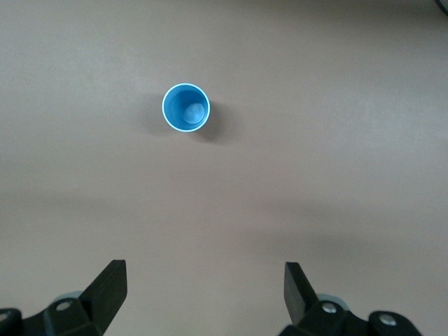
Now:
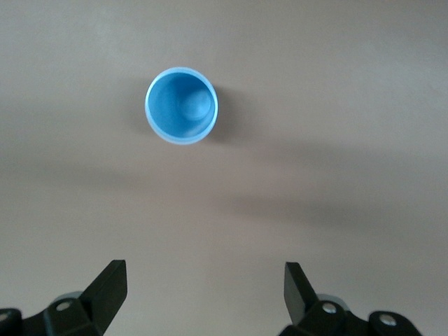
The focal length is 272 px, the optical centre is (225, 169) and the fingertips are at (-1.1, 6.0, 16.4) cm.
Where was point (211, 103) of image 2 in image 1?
[205, 110]
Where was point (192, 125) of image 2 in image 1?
[190, 126]
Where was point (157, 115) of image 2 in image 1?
[169, 114]
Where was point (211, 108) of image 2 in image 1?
[204, 115]
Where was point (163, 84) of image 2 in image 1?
[173, 94]
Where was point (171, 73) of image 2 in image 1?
[180, 86]
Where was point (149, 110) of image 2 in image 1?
[164, 111]
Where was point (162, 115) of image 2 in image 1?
[171, 115]
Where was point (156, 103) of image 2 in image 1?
[168, 107]
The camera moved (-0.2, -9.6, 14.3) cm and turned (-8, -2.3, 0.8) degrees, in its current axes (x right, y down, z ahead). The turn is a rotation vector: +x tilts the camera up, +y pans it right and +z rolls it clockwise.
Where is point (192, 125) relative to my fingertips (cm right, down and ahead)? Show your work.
In image 1: (190, 126)
Lens distortion: small
With the camera's turn undone = (190, 126) rotated by (8, 2.3, -0.8) degrees = (199, 87)
Parallax in y = 87 - 125 = -38 px
Pixels from centre = 87 - 169 = -82 px
Depth = (focal length * move down - pixels from centre * move ahead) / parallax = (272 * (-9.6) - (-82) * 14.3) / (-38) = (-2611.2 - (-1172.6)) / (-38) = -1438.6 / (-38) = 37.9 cm
Right of the camera = (x - centre x) * depth / focal length = (192 - 225) * 37.9 / 272 = -4.6 cm
Down from the camera = (y - centre y) * depth / focal length = (125 - 169) * 37.9 / 272 = -6.1 cm
Offset = (right, down, depth) - fingertips = (-4.6, -6.1, 37.9) - (-1.1, 6.0, 16.4) = (-3.5, -12.1, 21.5) cm
Would closing now pinch that exact spot? no
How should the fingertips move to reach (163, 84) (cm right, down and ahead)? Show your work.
In image 1: (173, 94)
Lens distortion: small
With the camera's turn undone = (173, 94) rotated by (8, 2.3, -0.8) degrees = (181, 53)
Parallax in y = 53 - 84 = -31 px
Pixels from centre = 53 - 169 = -116 px
Depth = (focal length * move down - pixels from centre * move ahead) / parallax = (272 * (-9.6) - (-116) * 14.3) / (-31) = (-2611.2 - (-1658.8)) / (-31) = -952.4 / (-31) = 30.7 cm
Right of the camera = (x - centre x) * depth / focal length = (163 - 225) * 30.7 / 272 = -7.0 cm
Down from the camera = (y - centre y) * depth / focal length = (84 - 169) * 30.7 / 272 = -9.6 cm
Offset = (right, down, depth) - fingertips = (-7.0, -9.6, 30.7) - (-1.1, 6.0, 16.4) = (-5.9, -15.6, 14.3) cm
Would closing now pinch that exact spot? no
